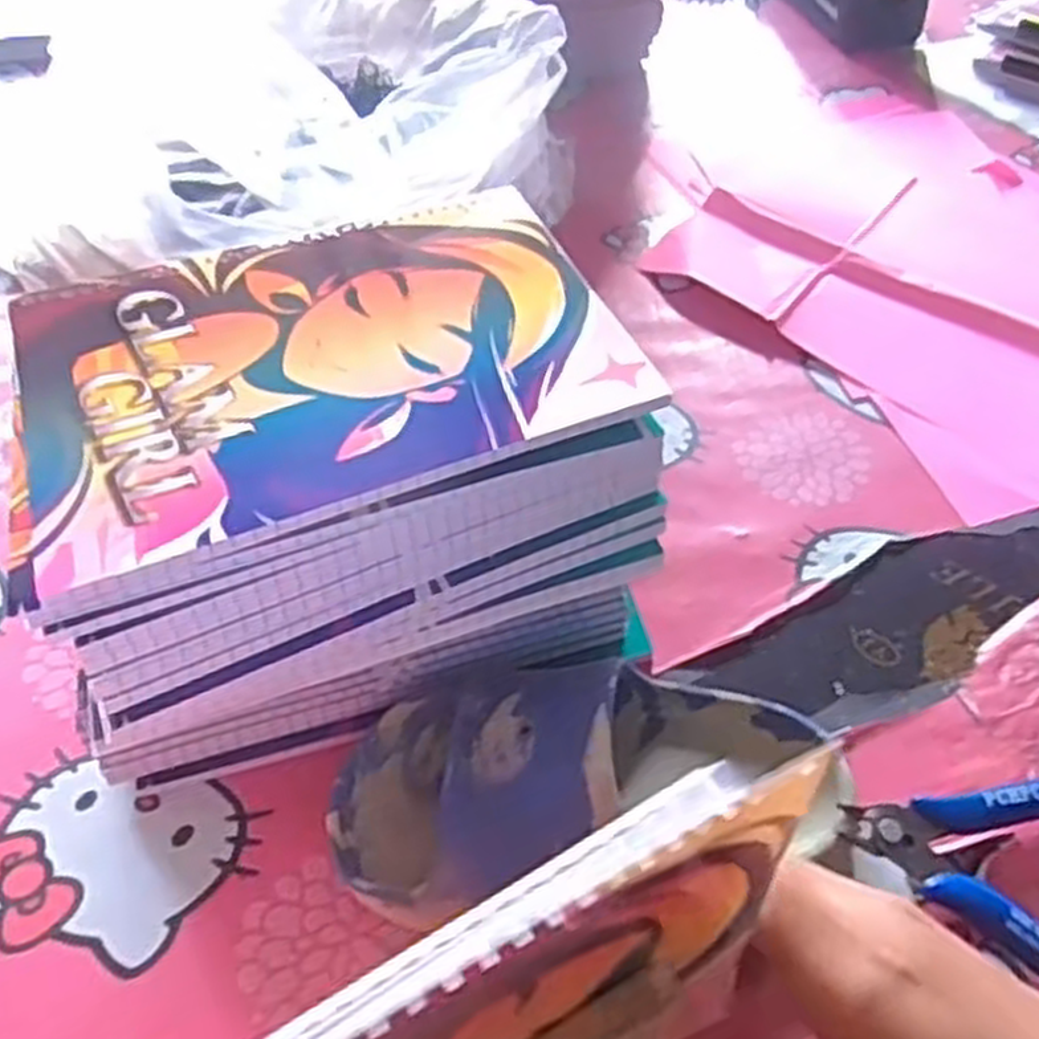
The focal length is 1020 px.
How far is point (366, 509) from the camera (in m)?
0.333
